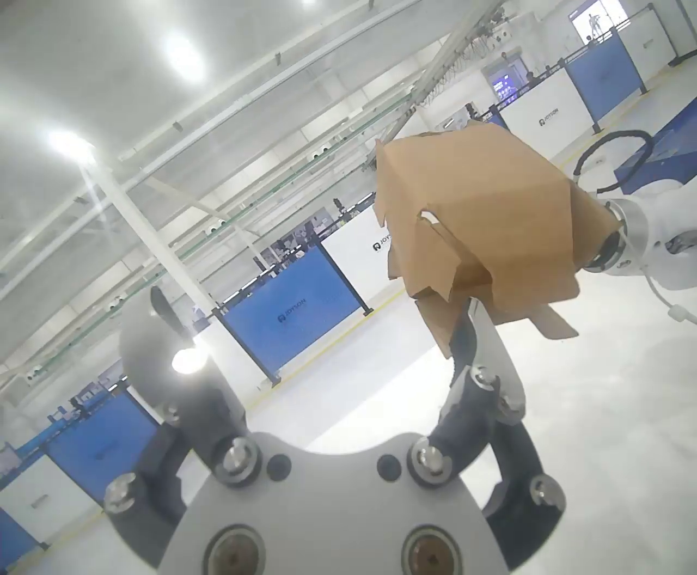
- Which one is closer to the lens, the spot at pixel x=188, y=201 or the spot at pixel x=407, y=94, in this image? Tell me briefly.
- Going with the spot at pixel x=188, y=201.
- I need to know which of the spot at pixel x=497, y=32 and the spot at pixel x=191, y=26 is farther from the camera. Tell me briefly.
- The spot at pixel x=497, y=32 is more distant.
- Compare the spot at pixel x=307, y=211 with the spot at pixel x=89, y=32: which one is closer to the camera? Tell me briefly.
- Pretty sure it's the spot at pixel x=89, y=32.
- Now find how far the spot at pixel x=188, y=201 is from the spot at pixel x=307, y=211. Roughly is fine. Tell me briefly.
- That's roughly 7 feet.
